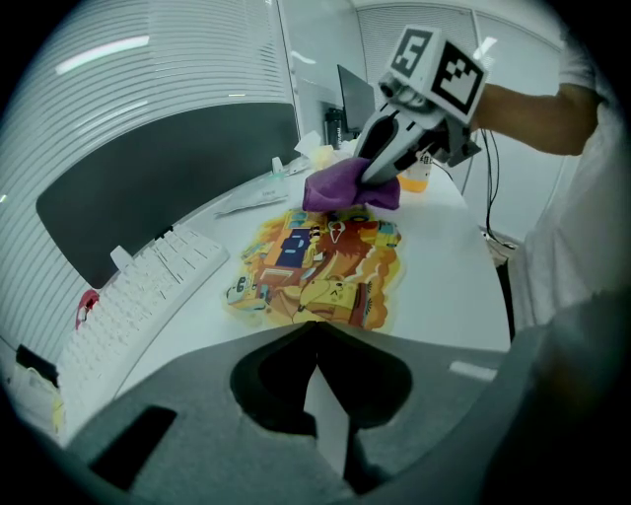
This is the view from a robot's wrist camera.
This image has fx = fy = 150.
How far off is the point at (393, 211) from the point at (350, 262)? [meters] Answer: Roughly 0.137 m.
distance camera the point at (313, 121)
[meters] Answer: About 0.589 m from the camera.
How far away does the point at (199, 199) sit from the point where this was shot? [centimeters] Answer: Depth: 32.3 cm.
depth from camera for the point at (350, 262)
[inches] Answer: It's about 6.3 in away.
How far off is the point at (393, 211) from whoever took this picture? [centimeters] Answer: 22.6 cm or so.
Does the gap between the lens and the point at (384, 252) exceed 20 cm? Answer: No.
